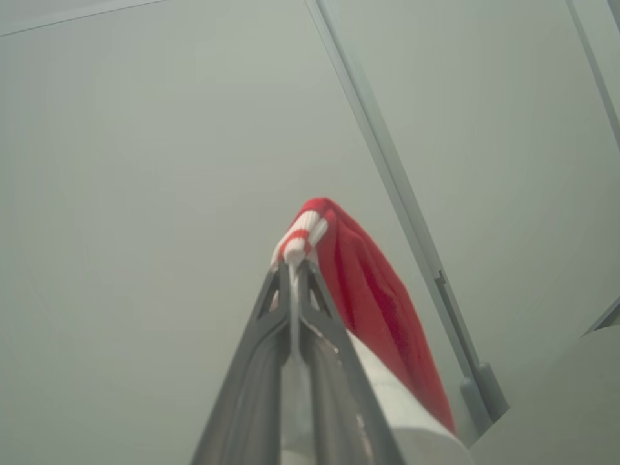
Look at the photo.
Estimate the real-world distance between the spot at pixel (366, 110) and the spot at pixel (24, 193).

64.9 cm.

which one is more distant the spot at pixel (365, 172) or the spot at pixel (170, 436)

The spot at pixel (365, 172).

Determine whether the spot at pixel (366, 110) is positioned farther from the camera than the spot at pixel (70, 368). Yes or no?

Yes.

How far away does the spot at pixel (474, 210) sit from the point where this was shot?

82.6 cm.

What depth would a depth sensor at the camera report for the spot at pixel (24, 193)?

44.8 cm.

Quick sanity check: the spot at pixel (605, 429) more than 20 cm out from the camera? Yes or no?

Yes.

